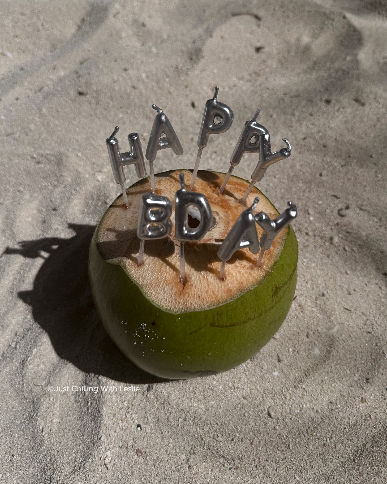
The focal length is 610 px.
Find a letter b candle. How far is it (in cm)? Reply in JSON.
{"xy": [153, 219], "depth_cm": 41.3}
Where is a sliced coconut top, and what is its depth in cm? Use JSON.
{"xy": [196, 252], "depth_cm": 45.2}
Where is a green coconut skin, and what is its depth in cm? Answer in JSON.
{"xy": [195, 327], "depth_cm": 43.4}
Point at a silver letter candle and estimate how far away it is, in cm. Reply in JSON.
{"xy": [183, 218], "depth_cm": 40.9}
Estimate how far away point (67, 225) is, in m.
0.64
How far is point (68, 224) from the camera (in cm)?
64.3
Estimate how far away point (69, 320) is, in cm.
56.8
